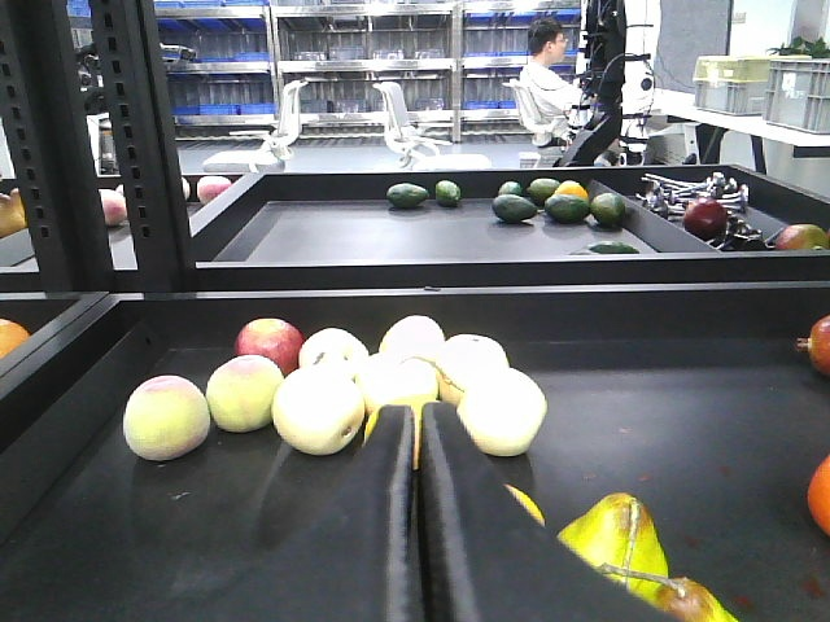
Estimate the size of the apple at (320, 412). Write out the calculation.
Actual span: about 8.4 cm
Endpoints: (279, 385), (354, 434)
Span in pixels = sqrt((354 - 279)^2 + (434 - 385)^2) = 90 px
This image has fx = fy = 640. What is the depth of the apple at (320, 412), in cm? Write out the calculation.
Distance = focal length * actual span / span in pixels = 640 * 8.4 / 90 = 59.7 cm
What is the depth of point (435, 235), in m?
1.289
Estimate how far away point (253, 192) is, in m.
1.452
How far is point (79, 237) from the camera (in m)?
0.860
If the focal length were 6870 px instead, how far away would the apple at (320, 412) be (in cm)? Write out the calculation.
Distance = focal length * actual span / span in pixels = 6870 * 8.4 / 90 = 641.2 cm
